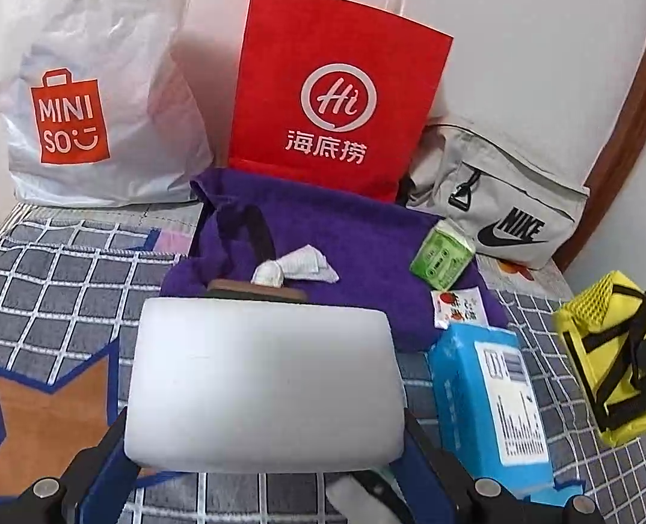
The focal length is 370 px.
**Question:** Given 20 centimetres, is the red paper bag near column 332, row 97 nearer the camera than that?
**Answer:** no

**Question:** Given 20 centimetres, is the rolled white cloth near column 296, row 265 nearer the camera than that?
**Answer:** no

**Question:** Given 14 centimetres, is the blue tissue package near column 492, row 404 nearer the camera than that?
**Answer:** no

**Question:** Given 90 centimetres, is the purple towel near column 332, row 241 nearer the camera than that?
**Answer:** yes

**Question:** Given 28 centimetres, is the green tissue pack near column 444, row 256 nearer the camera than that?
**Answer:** no

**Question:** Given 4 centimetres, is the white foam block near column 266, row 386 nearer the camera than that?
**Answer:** no

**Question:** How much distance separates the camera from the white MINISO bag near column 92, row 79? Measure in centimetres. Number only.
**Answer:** 25.5

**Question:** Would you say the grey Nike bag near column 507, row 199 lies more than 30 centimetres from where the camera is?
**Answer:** yes

